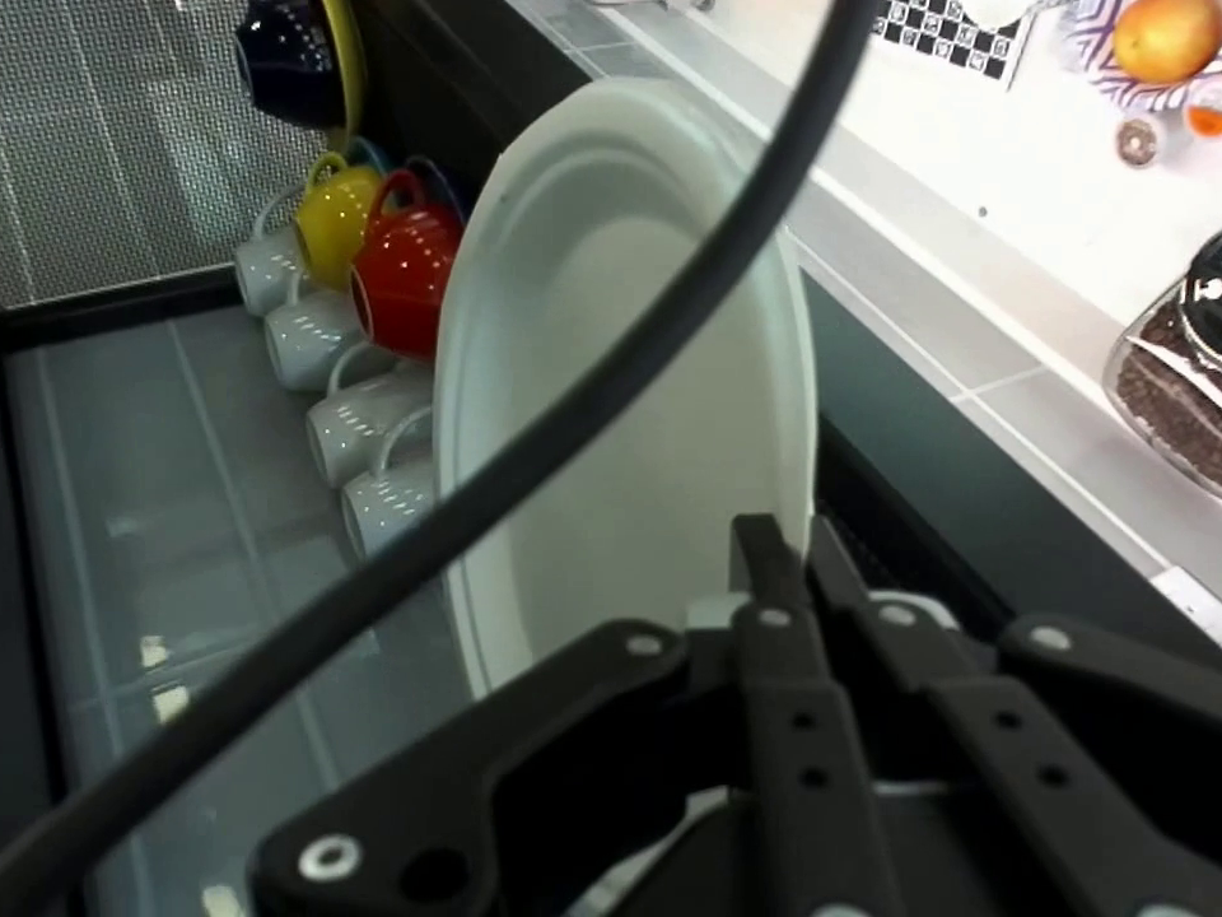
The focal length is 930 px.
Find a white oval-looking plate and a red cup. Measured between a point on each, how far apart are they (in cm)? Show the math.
White oval-looking plate: at (677, 473), depth ≈ 21.2 cm
Red cup: at (406, 279), depth ≈ 50.0 cm
Gap in the image plane ≈ 16.3 cm
Depth gap = 50.0 − 21.2 = 28.8 cm
Straight-line distance = √(gap in the image plane² + depth gap²) = √(16.3² + 28.8²) = 33.1 cm
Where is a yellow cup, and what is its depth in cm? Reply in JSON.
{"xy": [334, 224], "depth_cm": 61.0}
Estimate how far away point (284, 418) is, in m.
0.723
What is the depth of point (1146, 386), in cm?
73.6
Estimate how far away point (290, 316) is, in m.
0.695
